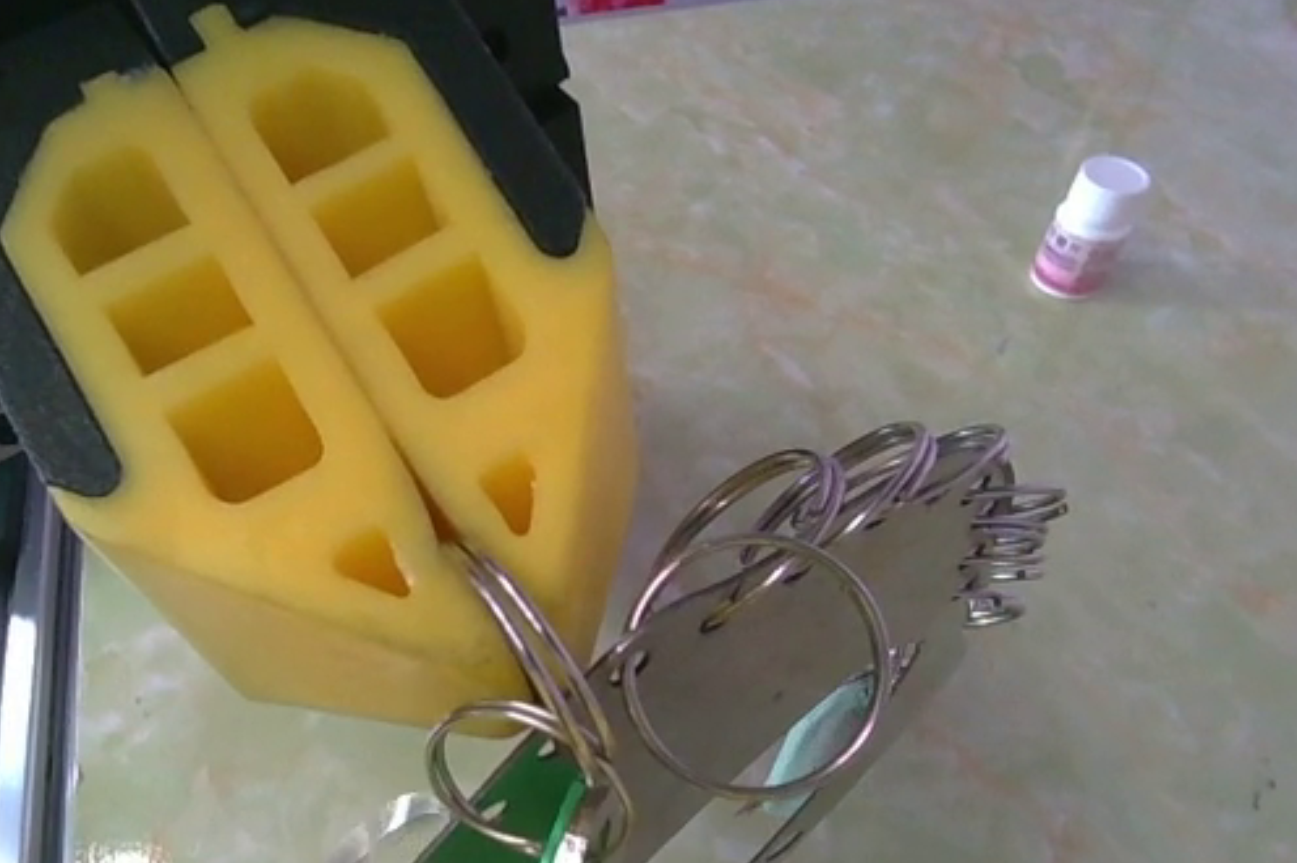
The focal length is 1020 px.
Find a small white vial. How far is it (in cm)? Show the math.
Location: (1094, 218)
Opposite edges: (1057, 211), (1122, 243)
Apparent size = sqrt((1122 - 1057)^2 + (243 - 211)^2) = 72 px
Actual size: about 2.8 cm
Distance = focal length * actual size / apparent size = 1020 * 2.8 / 72 = 39.7 cm
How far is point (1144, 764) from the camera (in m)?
0.29
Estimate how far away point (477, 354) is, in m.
0.09
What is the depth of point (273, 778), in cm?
29.7
